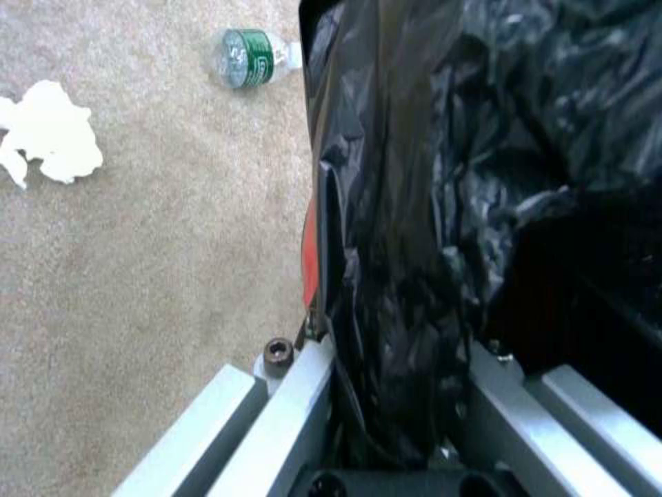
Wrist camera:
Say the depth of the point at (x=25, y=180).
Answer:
31.5 cm
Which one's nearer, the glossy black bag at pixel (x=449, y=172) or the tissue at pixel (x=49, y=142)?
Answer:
the glossy black bag
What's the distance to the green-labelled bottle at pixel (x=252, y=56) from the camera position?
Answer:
48.4 cm
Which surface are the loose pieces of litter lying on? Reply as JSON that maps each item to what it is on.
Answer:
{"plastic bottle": "on the carpet", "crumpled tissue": "on the carpet"}
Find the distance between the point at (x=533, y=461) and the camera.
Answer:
8.4 cm
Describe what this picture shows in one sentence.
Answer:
A gripper is up against a shiny black plastic bag, with a clear plastic bottle and a crumpled white tissue lying on the beige carpet beyond it.
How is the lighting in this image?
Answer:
The floor is brightly lit, while parts of the right side are in deep shadow.
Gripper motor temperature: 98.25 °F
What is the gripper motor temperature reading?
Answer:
98.25 °F
